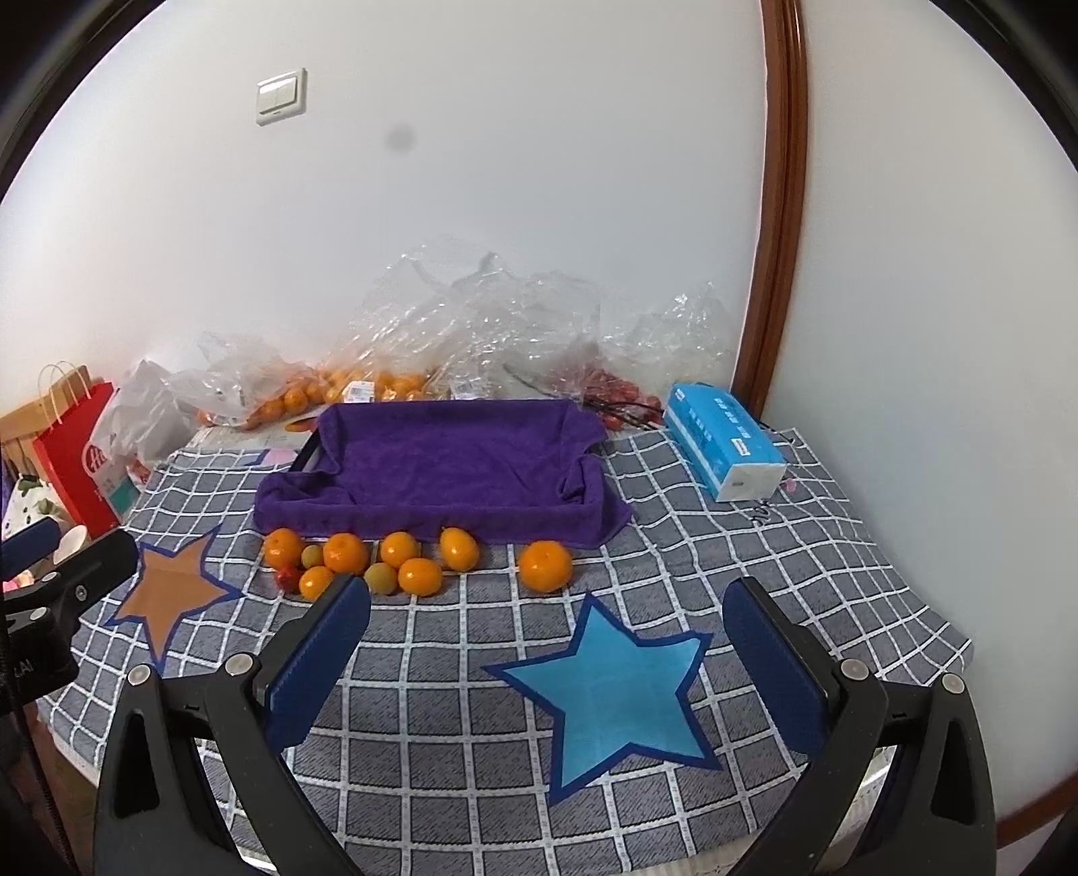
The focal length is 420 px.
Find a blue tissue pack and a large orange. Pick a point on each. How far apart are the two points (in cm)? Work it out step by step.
Blue tissue pack: at (735, 460), depth ≈ 38.7 cm
Large orange: at (544, 567), depth ≈ 31.4 cm
Offset across the image ≈ 20.8 cm
Depth offset = 38.7 − 31.4 = 7.3 cm
Total distance = √(offset across the image² + depth offset²) = √(20.8² + 7.3²) = 22.0 cm
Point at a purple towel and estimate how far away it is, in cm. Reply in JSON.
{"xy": [506, 472], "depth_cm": 44.3}
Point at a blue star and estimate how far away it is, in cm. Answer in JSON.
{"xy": [615, 689], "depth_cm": 25.3}
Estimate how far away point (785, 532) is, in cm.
37.4
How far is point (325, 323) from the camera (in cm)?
57.8
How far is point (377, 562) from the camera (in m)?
0.340
